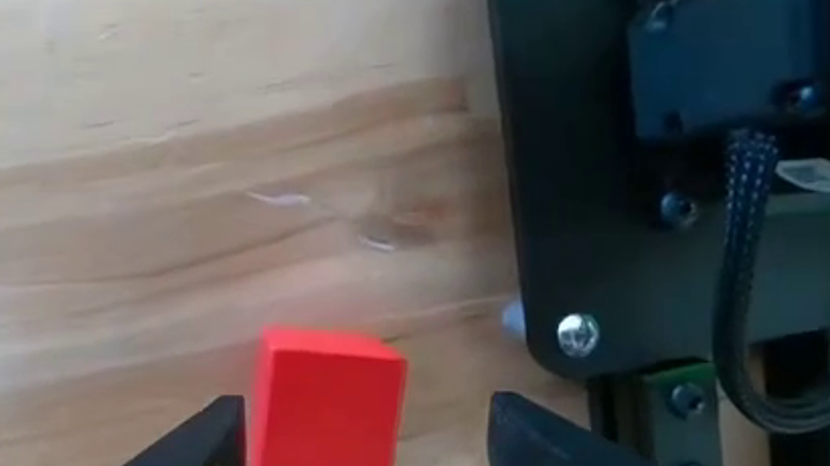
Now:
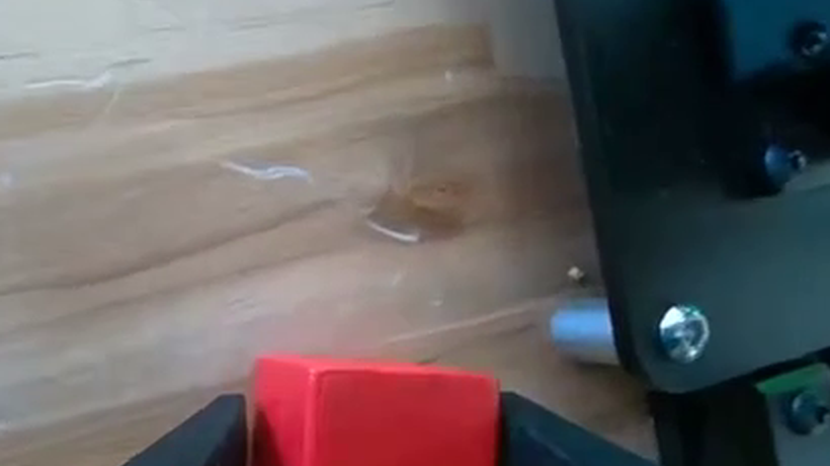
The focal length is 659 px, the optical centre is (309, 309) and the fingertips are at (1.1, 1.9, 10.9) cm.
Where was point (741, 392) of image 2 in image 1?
[634, 380]
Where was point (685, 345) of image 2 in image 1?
[577, 344]
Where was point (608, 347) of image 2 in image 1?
[524, 341]
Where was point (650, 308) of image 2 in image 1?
[553, 315]
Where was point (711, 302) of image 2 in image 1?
[606, 312]
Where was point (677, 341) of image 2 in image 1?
[570, 341]
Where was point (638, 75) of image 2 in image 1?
[555, 139]
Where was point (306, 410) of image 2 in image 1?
[269, 376]
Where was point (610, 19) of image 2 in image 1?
[543, 88]
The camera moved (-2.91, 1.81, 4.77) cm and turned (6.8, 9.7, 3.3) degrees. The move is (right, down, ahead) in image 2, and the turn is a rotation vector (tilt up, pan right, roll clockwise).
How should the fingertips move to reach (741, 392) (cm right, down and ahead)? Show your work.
In image 1: (634, 380)
Lens distortion: small
With the camera's turn undone = (634, 380) rotated by (-6.8, -9.7, -3.3) degrees = (515, 438)
Parallax in x = 515 - 741 = -226 px
Pixels from centre = 515 - 309 = 206 px
Depth = (focal length × move right - pixels from centre × move ahead) / parallax = (659 × (-2.91) - 206 × 4.77) / (-226) = (-1917.69 - 982.62) / (-226) = -2900.31 / (-226) = 12.8 cm
Right of the camera = (x - centre x) × depth / focal length = (741 - 309) × 12.8 / 659 = 8.4 cm
Down from the camera = (y - centre y) × depth / focal length = (392 - 309) × 12.8 / 659 = 1.6 cm
From the fingertips = (right, down, depth) - fingertips = (8.4, 1.6, 12.8) - (1.1, 1.9, 10.9) = (7.3, -0.3, 1.9) cm
If I closed now, would that point be between the fingertips? no
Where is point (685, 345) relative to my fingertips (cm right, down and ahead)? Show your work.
In image 1: (577, 344)
Lens distortion: small
With the camera's turn undone = (577, 344) rotated by (-6.8, -9.7, -3.3) degrees = (460, 408)
Parallax in x = 460 - 685 = -225 px
Pixels from centre = 460 - 309 = 151 px
Depth = (focal length × move right - pixels from centre × move ahead) / parallax = (659 × (-2.91) - 151 × 4.77) / (-225) = (-1917.69 - 720.27) / (-225) = -2637.96 / (-225) = 11.7 cm
Right of the camera = (x - centre x) × depth / focal length = (685 - 309) × 11.7 / 659 = 6.7 cm
Down from the camera = (y - centre y) × depth / focal length = (345 - 309) × 11.7 / 659 = 0.6 cm
From the fingertips = (right, down, depth) - fingertips = (6.7, 0.6, 11.7) - (1.1, 1.9, 10.9) = (5.6, -1.3, 0.8) cm
If I closed now, would that point be between the fingertips? no
